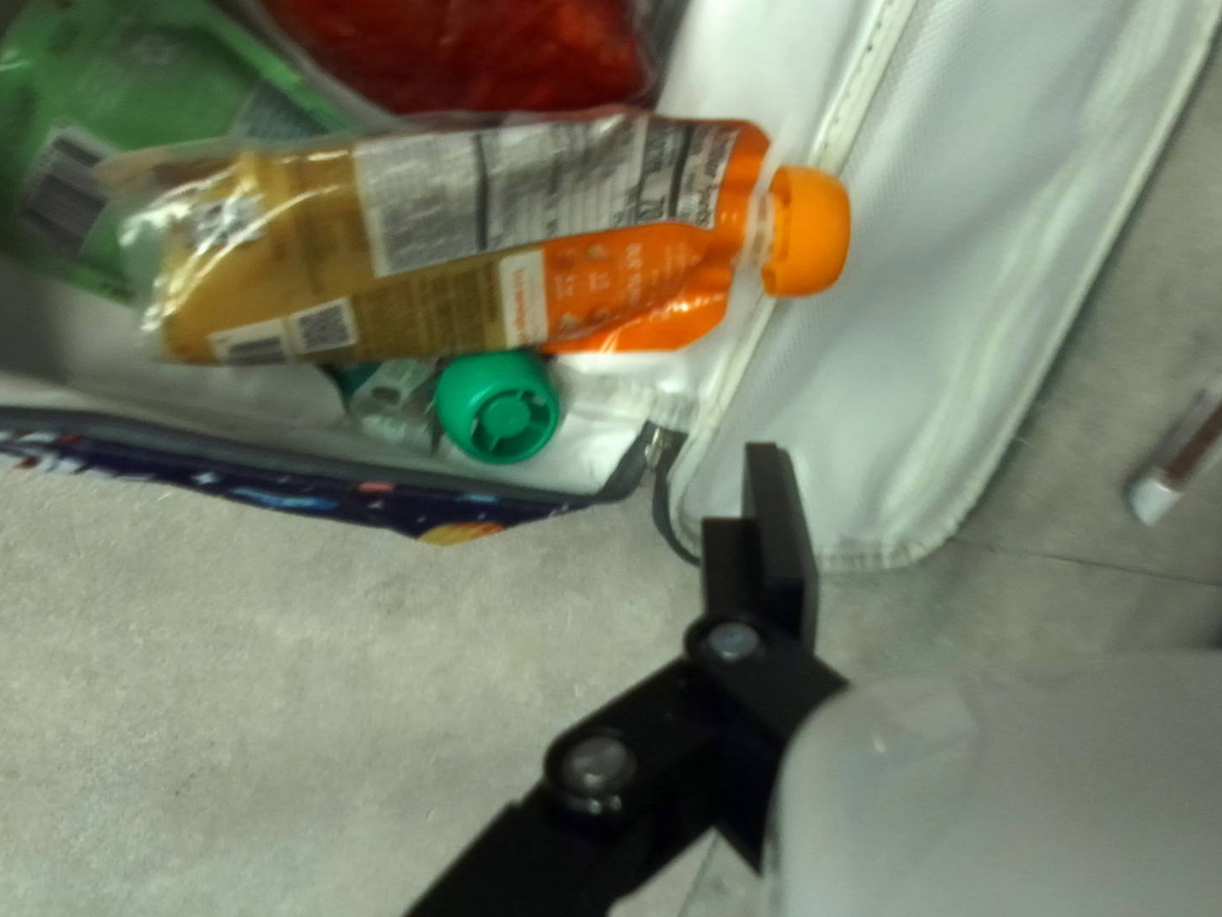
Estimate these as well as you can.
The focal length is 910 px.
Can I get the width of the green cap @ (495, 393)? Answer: Just about 3.2 centimetres.
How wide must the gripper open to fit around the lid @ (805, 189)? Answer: About 2.0 centimetres.
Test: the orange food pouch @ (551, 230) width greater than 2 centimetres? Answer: yep
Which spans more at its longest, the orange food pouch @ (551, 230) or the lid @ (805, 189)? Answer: bigger is the orange food pouch
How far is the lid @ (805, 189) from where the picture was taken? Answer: Maybe 22.4 centimetres.
